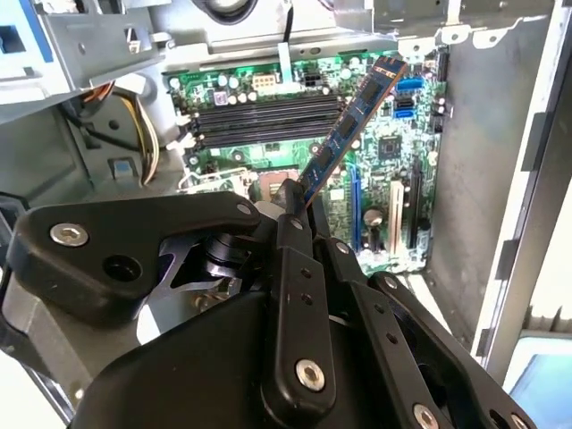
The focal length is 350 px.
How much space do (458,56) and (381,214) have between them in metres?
0.16

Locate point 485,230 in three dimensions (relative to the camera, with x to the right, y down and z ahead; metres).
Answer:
(0.160, 0.013, 0.279)

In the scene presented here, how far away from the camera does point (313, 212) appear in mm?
142

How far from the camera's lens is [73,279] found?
6.3 cm

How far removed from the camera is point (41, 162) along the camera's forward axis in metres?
0.30

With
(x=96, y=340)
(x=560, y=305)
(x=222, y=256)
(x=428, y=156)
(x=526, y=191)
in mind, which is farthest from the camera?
(x=560, y=305)

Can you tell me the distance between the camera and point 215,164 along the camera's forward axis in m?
0.35

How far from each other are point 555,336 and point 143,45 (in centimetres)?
59.2

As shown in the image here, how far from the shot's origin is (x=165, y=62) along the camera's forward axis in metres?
0.31

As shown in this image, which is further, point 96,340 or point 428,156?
point 428,156

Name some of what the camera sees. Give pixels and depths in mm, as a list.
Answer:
- ram [353,121]: 138 mm

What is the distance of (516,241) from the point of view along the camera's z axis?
21.2cm

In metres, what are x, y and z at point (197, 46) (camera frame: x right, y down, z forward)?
(-0.076, -0.143, 0.302)

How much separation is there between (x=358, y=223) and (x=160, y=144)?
0.22 m

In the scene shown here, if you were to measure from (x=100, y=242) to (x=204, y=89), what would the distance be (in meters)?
0.27

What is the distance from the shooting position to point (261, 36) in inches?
12.05

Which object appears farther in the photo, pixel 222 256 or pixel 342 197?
pixel 342 197

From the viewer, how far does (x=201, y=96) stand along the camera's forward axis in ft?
1.04
